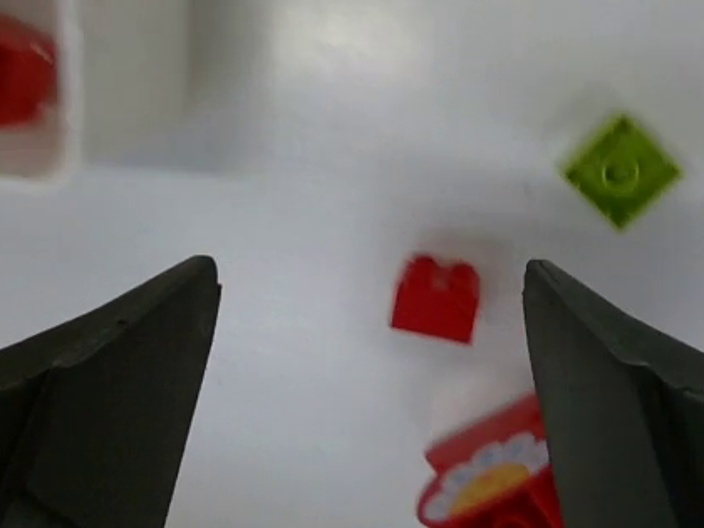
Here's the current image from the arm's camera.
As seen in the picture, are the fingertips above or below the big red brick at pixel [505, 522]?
above
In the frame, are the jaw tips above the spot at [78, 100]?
no
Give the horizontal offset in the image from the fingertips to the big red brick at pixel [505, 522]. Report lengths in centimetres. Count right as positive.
+4.5
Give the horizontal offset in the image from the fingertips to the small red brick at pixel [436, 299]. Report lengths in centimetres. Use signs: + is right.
+2.1
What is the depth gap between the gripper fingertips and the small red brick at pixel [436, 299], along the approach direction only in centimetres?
4.5
